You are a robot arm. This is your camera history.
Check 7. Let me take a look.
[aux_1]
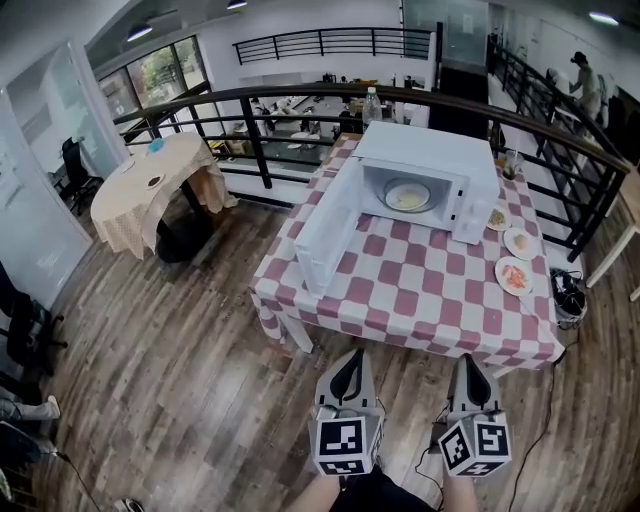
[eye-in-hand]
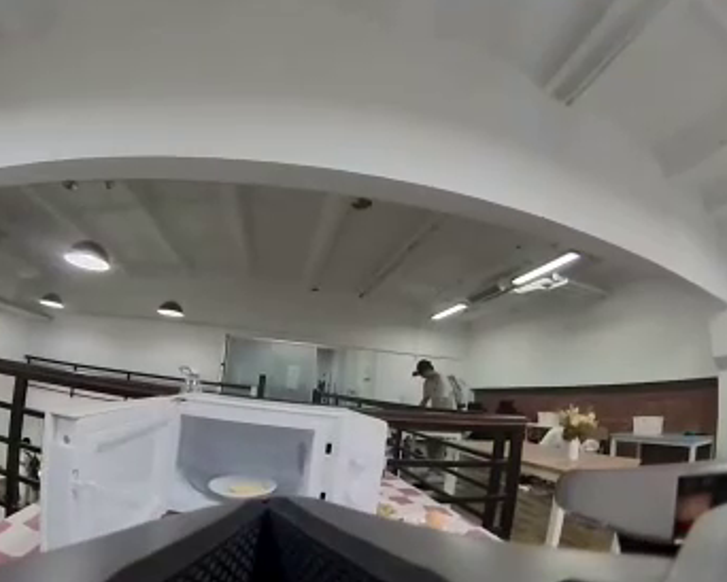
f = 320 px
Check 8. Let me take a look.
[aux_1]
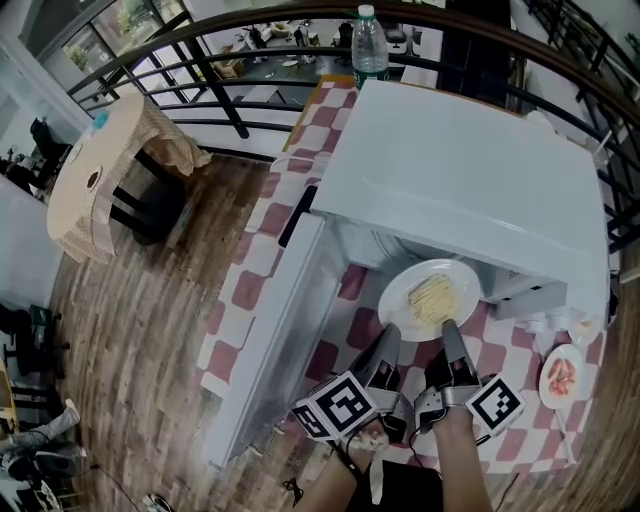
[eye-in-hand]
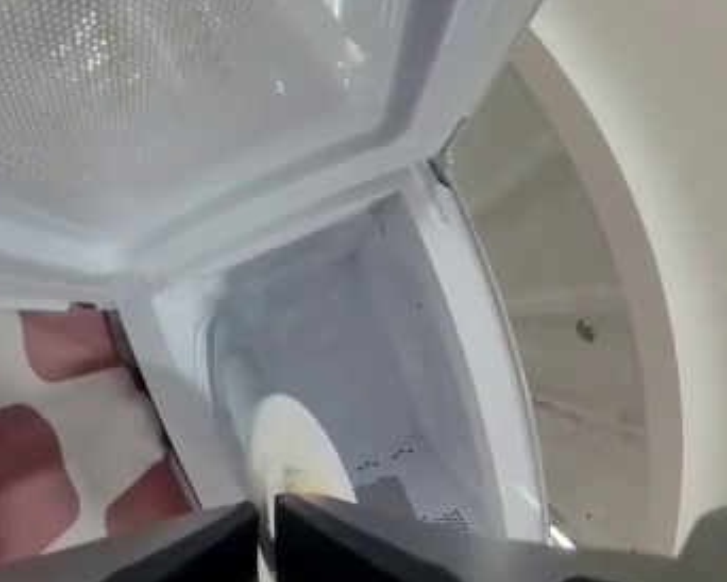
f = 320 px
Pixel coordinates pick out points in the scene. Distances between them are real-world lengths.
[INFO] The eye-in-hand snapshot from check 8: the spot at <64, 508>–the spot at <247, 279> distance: 0.32 m
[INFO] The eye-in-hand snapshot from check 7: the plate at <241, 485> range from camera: 0.56 m
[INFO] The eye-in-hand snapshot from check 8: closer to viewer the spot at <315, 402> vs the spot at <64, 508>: The spot at <64, 508>
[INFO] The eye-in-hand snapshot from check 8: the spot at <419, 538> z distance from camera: 0.07 m
